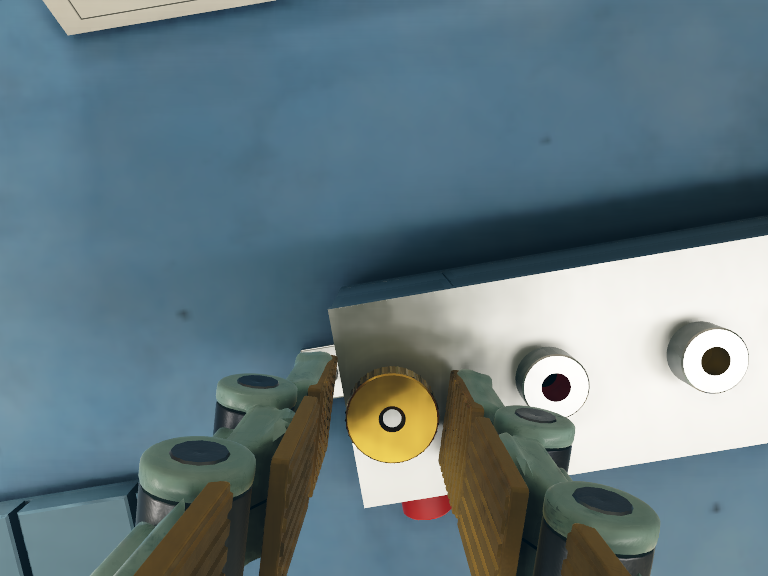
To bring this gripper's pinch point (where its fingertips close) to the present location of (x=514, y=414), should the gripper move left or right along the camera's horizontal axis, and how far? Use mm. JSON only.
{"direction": "right", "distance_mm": 33}

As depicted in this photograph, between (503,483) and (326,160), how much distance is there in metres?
0.179

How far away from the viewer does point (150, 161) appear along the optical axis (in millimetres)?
277

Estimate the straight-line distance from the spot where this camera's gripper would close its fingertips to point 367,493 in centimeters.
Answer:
4.6

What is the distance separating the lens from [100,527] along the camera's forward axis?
0.279 metres

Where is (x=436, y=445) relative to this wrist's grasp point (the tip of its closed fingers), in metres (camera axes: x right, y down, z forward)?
(0.017, 0.011, 0.032)

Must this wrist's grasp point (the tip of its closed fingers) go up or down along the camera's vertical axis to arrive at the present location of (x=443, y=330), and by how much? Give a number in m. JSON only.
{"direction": "up", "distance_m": 0.029}

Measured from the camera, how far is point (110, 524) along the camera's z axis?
0.279 m

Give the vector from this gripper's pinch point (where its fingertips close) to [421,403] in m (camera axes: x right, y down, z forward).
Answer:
(0.011, -0.006, 0.014)

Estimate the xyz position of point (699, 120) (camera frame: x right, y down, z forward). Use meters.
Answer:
(0.133, -0.070, 0.275)

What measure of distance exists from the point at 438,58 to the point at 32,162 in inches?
6.97

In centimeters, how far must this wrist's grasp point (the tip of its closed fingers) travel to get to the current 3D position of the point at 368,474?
4.1

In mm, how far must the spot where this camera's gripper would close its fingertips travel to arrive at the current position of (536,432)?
50

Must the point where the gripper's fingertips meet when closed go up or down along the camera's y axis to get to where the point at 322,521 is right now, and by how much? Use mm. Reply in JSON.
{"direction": "down", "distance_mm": 63}

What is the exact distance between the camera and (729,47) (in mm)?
271

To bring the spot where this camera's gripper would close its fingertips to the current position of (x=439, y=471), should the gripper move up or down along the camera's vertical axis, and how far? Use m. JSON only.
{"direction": "down", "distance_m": 0.021}

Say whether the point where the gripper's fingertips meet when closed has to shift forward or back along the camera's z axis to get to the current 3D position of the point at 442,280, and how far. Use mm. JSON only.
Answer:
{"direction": "forward", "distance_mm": 52}

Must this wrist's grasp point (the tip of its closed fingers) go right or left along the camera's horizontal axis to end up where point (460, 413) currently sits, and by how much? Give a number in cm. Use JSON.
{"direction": "right", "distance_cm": 2.1}

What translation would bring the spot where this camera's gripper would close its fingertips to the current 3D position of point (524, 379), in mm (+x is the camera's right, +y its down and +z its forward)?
(44, -14, 17)

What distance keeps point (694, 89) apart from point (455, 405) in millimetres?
177
